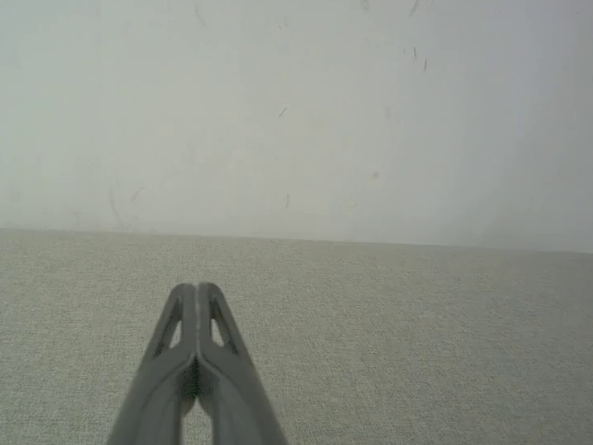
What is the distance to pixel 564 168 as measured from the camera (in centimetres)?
71.5

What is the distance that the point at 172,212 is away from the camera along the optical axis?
0.60 metres

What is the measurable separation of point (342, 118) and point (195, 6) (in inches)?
9.57

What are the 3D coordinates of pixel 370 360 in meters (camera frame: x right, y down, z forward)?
(0.049, 0.095, 0.289)

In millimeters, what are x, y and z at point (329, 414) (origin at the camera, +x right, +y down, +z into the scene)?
(18, 112, 240)

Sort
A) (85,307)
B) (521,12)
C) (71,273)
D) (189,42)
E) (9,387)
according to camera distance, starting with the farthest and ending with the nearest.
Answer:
(521,12)
(189,42)
(71,273)
(85,307)
(9,387)

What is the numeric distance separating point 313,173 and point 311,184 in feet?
0.06

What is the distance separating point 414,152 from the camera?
0.64 metres

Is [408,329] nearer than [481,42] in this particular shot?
Yes

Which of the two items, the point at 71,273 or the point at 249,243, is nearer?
the point at 71,273

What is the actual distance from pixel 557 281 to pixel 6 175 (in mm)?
684

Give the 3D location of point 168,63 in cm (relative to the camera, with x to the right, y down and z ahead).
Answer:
(-16.3, -20.5, 50.1)

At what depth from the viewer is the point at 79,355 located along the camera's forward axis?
243 millimetres

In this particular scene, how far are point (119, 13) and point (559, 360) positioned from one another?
54.9 cm

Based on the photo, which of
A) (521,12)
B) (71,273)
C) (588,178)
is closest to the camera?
(71,273)

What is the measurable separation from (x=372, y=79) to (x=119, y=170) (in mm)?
371

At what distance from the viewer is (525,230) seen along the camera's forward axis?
76.7 cm

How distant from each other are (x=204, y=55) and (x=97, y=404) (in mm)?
435

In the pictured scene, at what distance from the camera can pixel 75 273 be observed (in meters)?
0.34

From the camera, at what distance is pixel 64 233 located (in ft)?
1.36

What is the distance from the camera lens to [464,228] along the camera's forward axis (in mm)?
733

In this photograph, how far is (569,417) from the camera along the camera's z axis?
274 mm

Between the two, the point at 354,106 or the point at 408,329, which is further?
the point at 354,106
